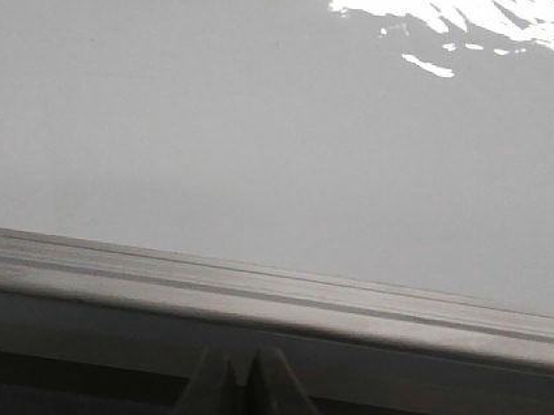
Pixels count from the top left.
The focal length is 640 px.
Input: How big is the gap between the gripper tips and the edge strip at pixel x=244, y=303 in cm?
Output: ~9.9 cm.
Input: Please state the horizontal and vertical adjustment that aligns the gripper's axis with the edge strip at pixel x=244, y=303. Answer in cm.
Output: 0.2 cm right and 3.2 cm down.
